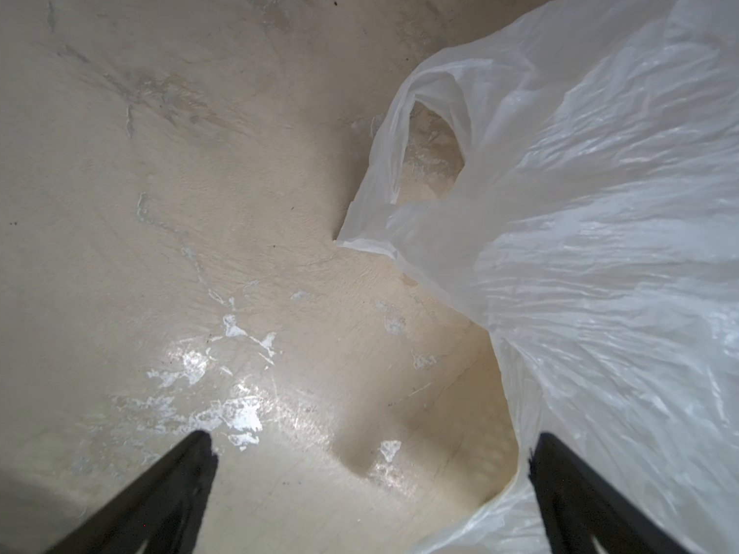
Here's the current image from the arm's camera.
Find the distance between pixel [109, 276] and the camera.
20.8 cm
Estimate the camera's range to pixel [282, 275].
22.8 cm
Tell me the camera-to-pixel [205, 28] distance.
20.0 cm
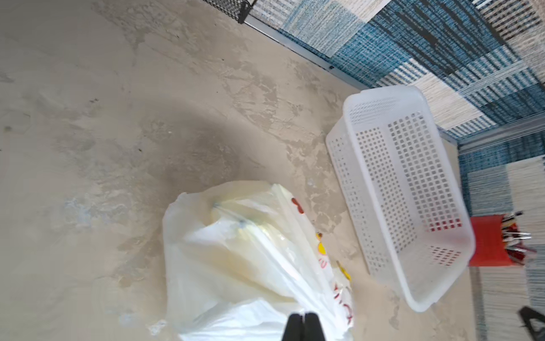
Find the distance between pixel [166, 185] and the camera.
39.6 cm
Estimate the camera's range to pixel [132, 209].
37.2 cm
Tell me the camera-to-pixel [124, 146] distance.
38.3 cm
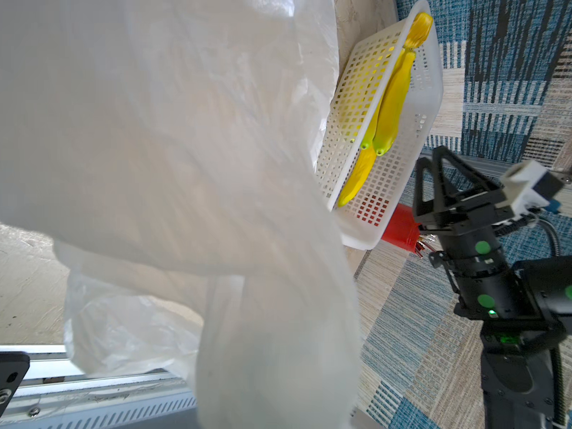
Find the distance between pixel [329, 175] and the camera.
39.7 cm
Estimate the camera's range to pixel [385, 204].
62.4 cm
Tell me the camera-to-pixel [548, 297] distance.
28.0 cm
